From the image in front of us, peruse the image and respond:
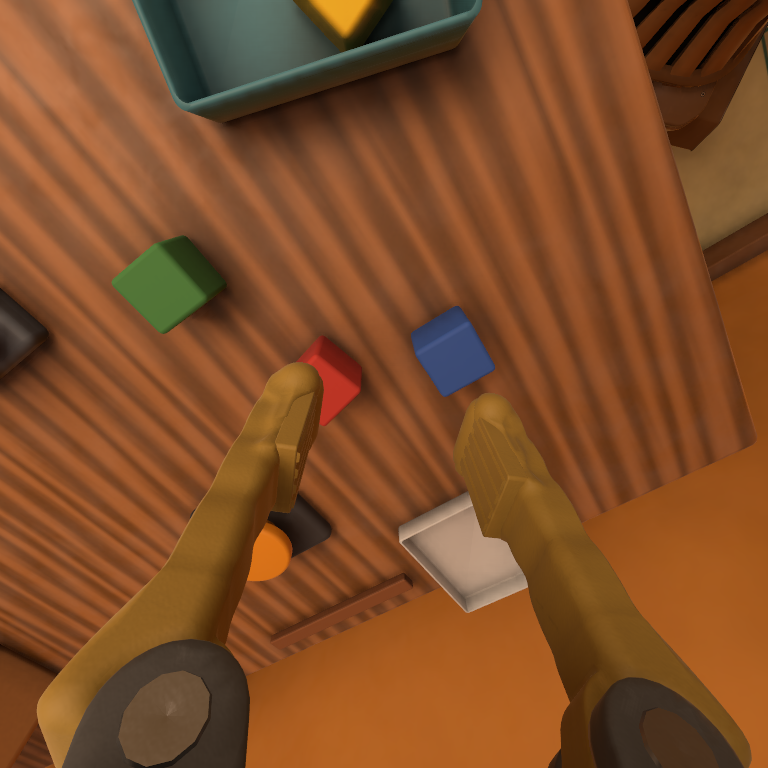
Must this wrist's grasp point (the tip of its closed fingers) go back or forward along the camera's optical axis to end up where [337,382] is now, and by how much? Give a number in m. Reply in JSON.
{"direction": "forward", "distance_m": 0.192}

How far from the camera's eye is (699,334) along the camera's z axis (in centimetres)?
37.1

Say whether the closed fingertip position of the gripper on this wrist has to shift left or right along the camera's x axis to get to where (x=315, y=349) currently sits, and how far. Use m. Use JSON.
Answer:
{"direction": "left", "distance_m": 0.058}

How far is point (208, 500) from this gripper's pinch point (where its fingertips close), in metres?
0.07

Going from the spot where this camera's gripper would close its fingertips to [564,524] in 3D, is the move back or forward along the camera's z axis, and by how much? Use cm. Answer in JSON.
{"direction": "back", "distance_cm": 4.4}

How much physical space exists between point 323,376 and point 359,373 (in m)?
0.04

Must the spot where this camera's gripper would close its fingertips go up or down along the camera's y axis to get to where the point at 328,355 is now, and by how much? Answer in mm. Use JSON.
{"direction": "up", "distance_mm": 35}

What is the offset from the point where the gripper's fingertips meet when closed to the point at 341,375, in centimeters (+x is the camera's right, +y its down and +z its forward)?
(-3.7, -1.9, 19.1)

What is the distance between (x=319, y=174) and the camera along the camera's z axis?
30.3 cm

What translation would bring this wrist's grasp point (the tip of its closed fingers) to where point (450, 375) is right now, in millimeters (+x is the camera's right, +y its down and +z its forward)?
(52, -19, 192)

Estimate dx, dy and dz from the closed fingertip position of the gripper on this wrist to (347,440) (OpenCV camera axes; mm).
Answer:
(-40, 46, 279)

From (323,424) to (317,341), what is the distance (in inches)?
2.82

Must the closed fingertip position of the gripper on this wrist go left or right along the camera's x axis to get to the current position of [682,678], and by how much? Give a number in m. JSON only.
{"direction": "right", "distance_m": 0.045}

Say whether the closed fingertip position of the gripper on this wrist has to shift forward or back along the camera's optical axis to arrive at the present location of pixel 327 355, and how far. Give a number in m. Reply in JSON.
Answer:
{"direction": "forward", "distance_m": 0.196}

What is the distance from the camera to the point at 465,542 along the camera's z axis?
481mm

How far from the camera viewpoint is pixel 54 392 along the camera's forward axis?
0.38 metres

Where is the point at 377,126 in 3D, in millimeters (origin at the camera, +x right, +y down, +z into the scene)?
(-5, -186, 290)

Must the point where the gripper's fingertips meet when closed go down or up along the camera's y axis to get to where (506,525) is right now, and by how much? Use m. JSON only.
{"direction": "down", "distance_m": 0.026}

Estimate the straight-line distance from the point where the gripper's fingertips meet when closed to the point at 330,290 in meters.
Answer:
0.23
